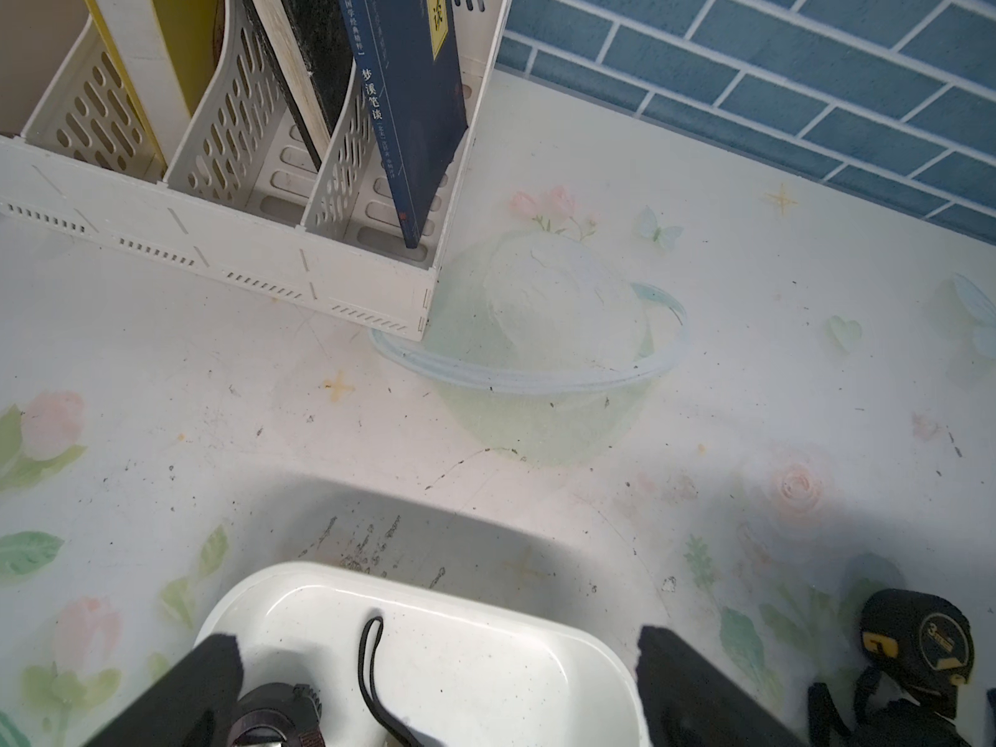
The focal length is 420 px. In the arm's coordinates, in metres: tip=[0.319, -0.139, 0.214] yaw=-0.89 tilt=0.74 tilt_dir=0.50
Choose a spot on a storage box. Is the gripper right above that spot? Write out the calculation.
Storage box: at (278, 226)
Going straight down, the gripper lands at: (389, 557)
Error right in the image ≈ -0.072 m
Error up in the image ≈ 0.175 m
Image right, in the arm's axes = (cos(yaw), sin(yaw)) = (cos(-0.89), sin(-0.89)) = (0.629, -0.777)
Image up, in the arm's axes = (-sin(yaw), cos(yaw)) = (0.777, 0.629)
Move = error right * image right + error up * image up = -0.072 * (0.629, -0.777) + 0.175 * (0.777, 0.629) = (0.091, 0.166) m
Goal = tip + move = (0.319, -0.139) + (0.091, 0.166) = (0.410, 0.027) m
Distance to move = sqrt(0.091^2 + 0.166^2) = 0.189 m
Lined up (within 0.02 m)? 0.189 >= 0.02, so no
